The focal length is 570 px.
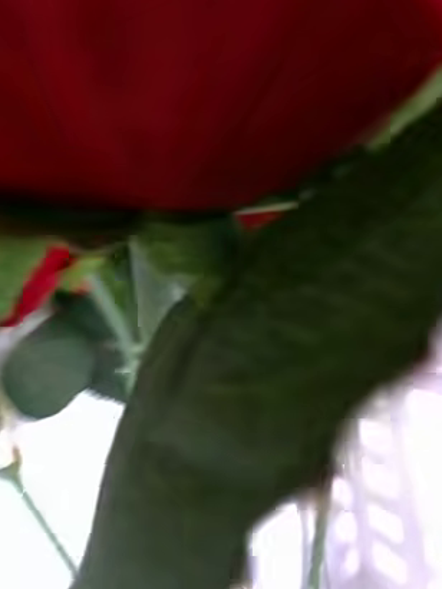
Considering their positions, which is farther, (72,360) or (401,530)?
(401,530)

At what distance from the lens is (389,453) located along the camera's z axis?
10.93 inches

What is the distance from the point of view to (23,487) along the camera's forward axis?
244mm

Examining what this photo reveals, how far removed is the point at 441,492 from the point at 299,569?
0.097 m

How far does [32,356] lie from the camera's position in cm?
22.4

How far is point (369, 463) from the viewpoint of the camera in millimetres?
293

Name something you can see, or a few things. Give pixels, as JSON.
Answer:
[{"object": "big green leaf", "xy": [270, 397]}, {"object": "red bloom", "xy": [170, 26]}]

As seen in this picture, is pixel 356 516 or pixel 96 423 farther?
pixel 356 516

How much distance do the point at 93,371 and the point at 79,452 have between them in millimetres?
48

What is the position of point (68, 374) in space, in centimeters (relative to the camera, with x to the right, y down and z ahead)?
(-6.2, 3.3, 22.5)

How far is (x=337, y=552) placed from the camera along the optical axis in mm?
312

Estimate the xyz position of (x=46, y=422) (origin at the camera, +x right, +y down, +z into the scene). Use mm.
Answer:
(-79, 58, 247)

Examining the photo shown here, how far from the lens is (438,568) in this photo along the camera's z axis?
26.9cm

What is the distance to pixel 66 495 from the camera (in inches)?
10.01

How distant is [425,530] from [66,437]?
17.5 centimetres

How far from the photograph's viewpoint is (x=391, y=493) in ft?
0.931

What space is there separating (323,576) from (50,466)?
16.7 centimetres

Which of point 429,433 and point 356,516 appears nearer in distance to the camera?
point 429,433
